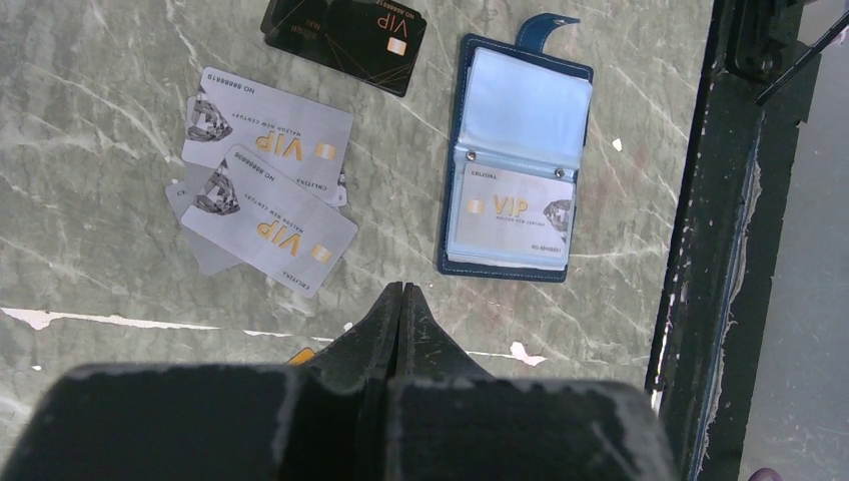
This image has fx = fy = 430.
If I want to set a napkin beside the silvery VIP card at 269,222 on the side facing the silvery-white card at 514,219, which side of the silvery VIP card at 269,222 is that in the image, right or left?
right
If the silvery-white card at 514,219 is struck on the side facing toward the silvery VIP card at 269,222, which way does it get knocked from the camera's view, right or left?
right
